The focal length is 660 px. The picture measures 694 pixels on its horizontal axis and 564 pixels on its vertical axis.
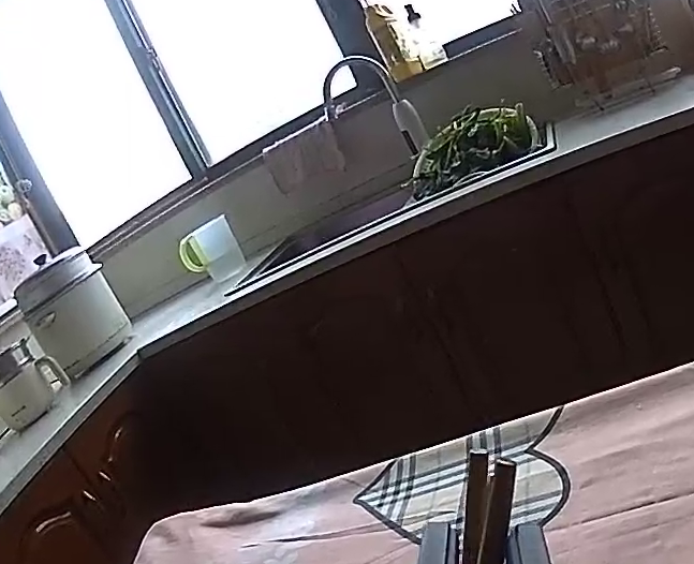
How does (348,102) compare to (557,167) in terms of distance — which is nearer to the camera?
(557,167)

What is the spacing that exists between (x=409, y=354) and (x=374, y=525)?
924 millimetres

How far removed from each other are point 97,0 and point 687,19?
191.4cm

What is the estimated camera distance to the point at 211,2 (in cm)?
204.4

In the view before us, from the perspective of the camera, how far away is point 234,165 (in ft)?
7.02

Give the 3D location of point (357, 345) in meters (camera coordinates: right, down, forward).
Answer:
(0.023, 0.138, 1.433)

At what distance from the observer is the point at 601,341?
1282 mm

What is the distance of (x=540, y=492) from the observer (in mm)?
427

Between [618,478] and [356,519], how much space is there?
22.1 cm

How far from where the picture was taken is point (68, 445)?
1.30 metres

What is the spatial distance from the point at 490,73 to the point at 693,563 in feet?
5.05

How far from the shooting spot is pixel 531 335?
4.332 feet

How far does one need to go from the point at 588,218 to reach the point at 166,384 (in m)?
1.07

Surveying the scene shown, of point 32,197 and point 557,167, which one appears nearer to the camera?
point 557,167

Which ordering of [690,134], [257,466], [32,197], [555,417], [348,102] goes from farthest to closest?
[32,197]
[348,102]
[257,466]
[690,134]
[555,417]

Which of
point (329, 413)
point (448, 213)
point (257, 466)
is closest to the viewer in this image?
point (448, 213)

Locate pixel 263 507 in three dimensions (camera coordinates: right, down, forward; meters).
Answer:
(-0.087, 0.217, 0.617)

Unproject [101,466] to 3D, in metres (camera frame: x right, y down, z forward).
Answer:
(-0.558, 0.387, 1.358)

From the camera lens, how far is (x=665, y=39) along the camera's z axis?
1.38m

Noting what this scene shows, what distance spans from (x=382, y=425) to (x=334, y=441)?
0.13 m

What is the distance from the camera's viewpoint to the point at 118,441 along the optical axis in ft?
4.70

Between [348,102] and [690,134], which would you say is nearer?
[690,134]

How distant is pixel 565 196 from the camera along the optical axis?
119.5cm
